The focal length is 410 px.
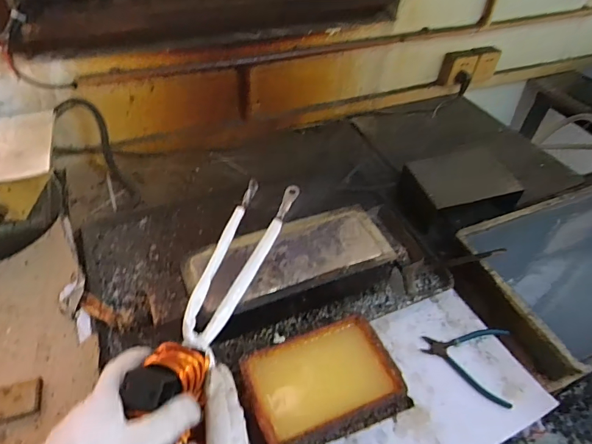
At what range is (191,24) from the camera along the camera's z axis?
2.800ft

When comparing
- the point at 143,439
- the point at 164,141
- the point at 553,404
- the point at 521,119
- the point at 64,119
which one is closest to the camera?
the point at 143,439

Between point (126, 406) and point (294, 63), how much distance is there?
900 millimetres

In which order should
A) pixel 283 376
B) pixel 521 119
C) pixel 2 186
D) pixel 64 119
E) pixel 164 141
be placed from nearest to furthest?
pixel 283 376 < pixel 2 186 < pixel 64 119 < pixel 164 141 < pixel 521 119

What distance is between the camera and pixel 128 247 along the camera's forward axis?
793 mm

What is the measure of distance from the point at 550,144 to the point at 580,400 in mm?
986

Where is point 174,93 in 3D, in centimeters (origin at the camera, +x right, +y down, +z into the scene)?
(-28.5, -30.2, 96.5)

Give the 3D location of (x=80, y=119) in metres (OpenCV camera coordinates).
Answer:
(-0.494, -0.234, 0.942)

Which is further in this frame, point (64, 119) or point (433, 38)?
point (433, 38)

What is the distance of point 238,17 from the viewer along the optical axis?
2.903 feet

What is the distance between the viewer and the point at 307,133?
3.645 feet

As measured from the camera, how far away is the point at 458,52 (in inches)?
47.19

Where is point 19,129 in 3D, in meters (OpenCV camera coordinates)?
(-0.539, -0.180, 0.798)

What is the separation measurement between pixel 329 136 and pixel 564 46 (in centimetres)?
92.5

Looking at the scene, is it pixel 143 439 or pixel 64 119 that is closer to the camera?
pixel 143 439

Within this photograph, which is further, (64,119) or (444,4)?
(444,4)

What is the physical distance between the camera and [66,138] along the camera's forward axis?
93.8 centimetres

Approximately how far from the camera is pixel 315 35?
99.9 centimetres

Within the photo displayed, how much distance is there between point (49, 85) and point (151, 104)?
20.5cm

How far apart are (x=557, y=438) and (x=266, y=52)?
1.63 meters

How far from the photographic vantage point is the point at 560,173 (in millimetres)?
1029

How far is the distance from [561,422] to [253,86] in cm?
161.1

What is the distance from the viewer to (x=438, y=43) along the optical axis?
114.7cm
